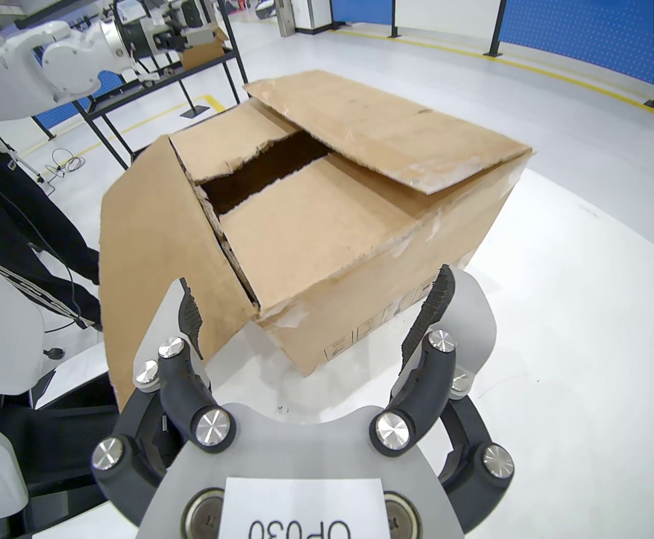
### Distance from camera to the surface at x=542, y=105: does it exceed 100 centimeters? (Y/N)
Y

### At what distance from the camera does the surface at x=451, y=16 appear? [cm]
Its depth is about 231.9 centimeters.

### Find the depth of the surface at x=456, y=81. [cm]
The depth is 194.8 centimeters.

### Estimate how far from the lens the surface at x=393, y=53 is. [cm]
Around 253.7 centimeters.

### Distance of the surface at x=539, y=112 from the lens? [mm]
Roughly 1516 millimeters.

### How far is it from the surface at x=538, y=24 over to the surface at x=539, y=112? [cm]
About 110.2 centimeters, straight-line.

